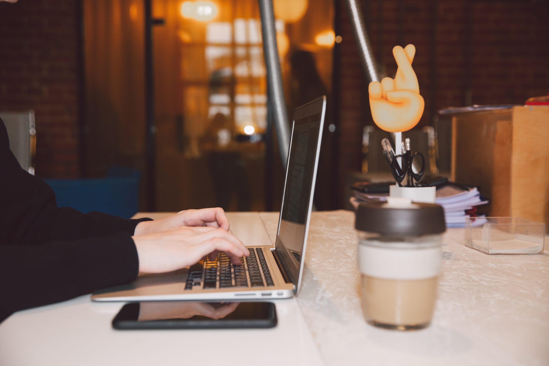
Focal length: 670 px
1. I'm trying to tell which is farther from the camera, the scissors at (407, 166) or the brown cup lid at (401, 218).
scissors
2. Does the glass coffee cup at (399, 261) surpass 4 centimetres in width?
yes
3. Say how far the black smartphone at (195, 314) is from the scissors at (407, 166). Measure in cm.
42.8
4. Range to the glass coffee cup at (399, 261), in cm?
62.3
